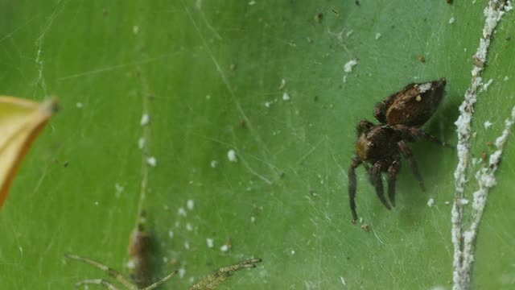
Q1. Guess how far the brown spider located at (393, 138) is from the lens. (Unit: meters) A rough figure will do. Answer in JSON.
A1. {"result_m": 0.08}

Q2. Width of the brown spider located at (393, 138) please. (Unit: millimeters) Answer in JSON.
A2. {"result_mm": 6}

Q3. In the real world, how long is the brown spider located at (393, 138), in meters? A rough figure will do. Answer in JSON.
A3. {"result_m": 0.01}

